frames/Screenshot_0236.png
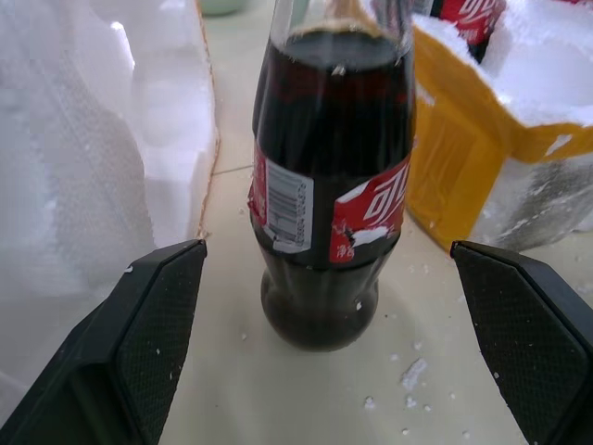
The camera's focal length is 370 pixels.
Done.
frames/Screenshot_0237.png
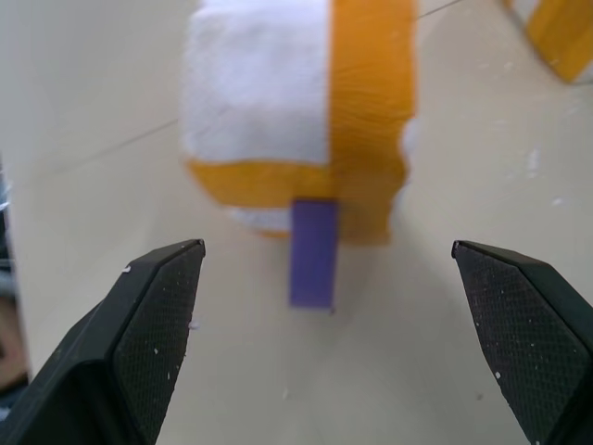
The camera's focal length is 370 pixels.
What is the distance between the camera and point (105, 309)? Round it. 0.06 meters.
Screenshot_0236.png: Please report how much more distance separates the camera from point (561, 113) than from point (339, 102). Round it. 0.05 meters.
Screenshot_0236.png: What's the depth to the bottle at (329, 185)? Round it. 0.10 meters.
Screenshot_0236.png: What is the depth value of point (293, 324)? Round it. 0.17 meters.
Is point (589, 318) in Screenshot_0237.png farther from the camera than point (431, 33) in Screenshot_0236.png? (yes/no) No.
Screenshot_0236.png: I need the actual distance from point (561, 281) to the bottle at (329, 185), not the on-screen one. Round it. 0.06 meters.
